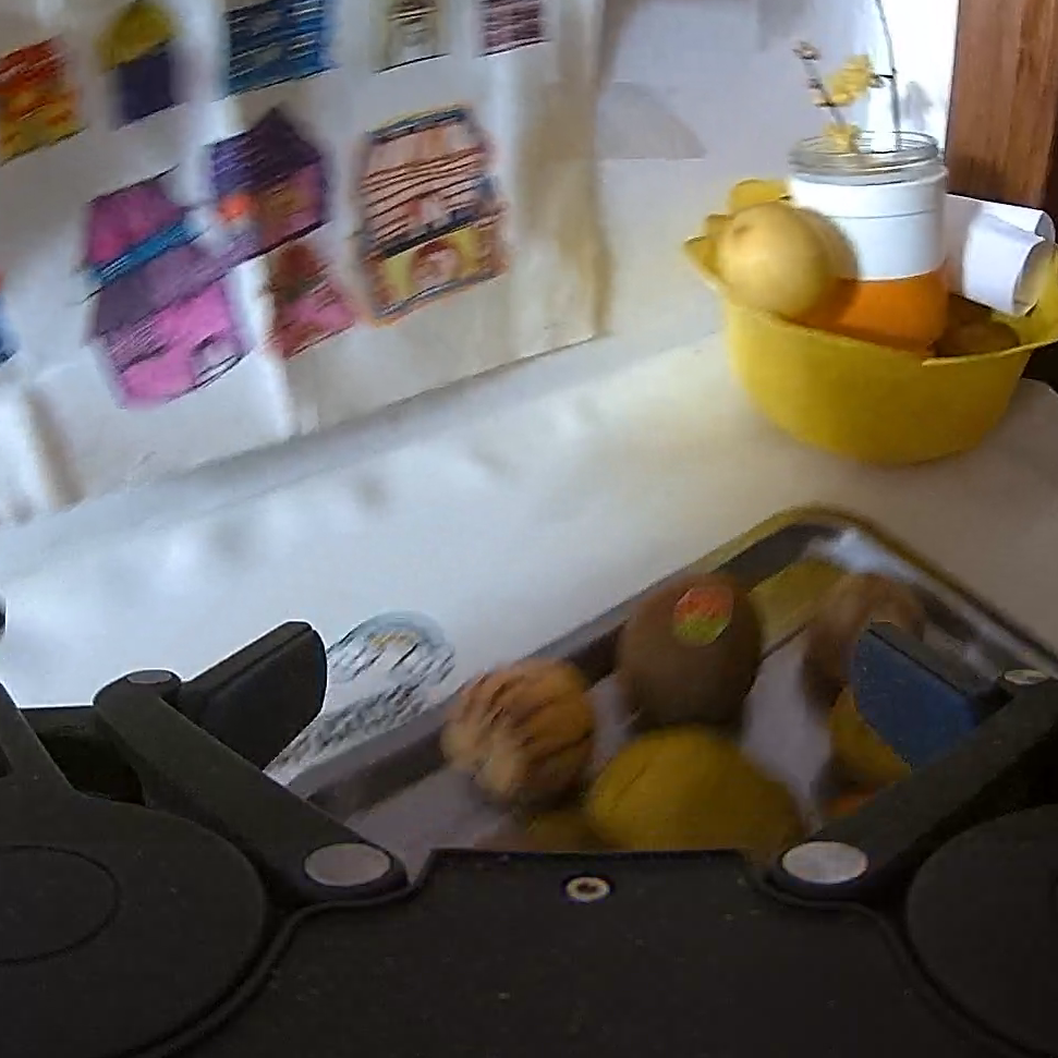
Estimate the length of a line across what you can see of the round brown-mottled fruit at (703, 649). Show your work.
Actual size: about 5.5 cm
Endpoints: (617, 649), (761, 649)
Apparent size = 761 - 617 = 144 px
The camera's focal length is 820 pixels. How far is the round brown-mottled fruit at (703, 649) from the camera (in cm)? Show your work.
Depth = focal length * actual size / apparent size = 820 * 5.5 / 144 = 31.3 cm
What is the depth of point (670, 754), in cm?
24.4
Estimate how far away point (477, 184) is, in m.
0.403
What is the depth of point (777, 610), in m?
0.353
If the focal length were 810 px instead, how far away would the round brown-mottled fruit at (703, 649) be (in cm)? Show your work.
Depth = focal length * actual size / apparent size = 810 * 5.5 / 144 = 30.9 cm
